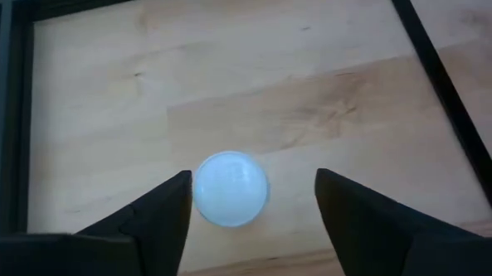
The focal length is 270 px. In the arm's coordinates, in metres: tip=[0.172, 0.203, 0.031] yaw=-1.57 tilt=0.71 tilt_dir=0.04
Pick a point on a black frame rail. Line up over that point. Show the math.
Black frame rail: at (10, 108)
Going straight down, the gripper lands at: (254, 181)
Offset right in the picture ≈ -0.148 m
Offset up in the picture ≈ 0.053 m
Picture right, in the arm's axes = (cos(yaw), sin(yaw)) = (cos(-1.57), sin(-1.57)) = (0.001, -1.000)
Picture up, in the arm's axes = (-sin(yaw), cos(yaw)) = (1.000, 0.001)
Move = offset right × picture right + offset up × picture up = -0.148 × (0.001, -1.000) + 0.053 × (1.000, 0.001) = (0.053, 0.148) m
New position = tip + move = (0.172, 0.203) + (0.053, 0.148) = (0.225, 0.351) m
Length of the move = √(0.053² + 0.148²) = 0.157 m
Lined up before moving (within 0.02 m)? 0.157 ≥ 0.02, so no
